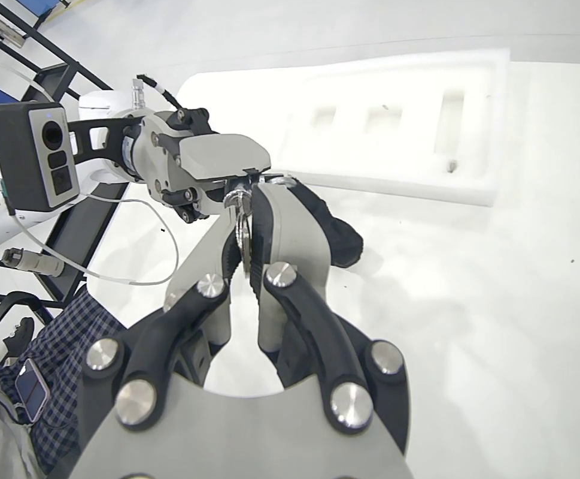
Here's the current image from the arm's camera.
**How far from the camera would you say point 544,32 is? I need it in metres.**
0.957 metres

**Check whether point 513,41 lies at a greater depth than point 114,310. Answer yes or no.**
yes

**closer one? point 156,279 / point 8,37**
point 156,279

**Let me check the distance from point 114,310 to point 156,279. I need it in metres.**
0.125 metres

